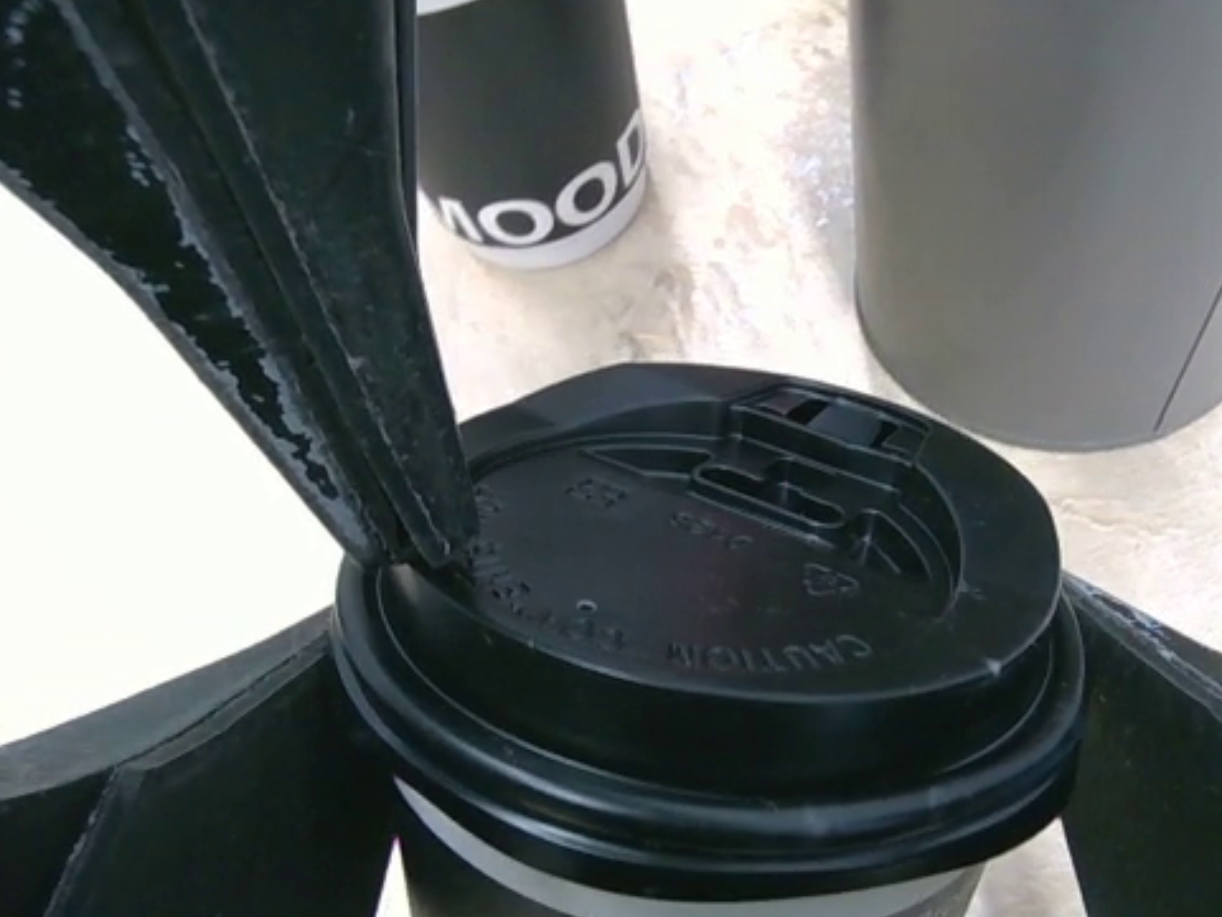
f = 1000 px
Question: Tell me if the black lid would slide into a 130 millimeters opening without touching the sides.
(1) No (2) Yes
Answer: (2)

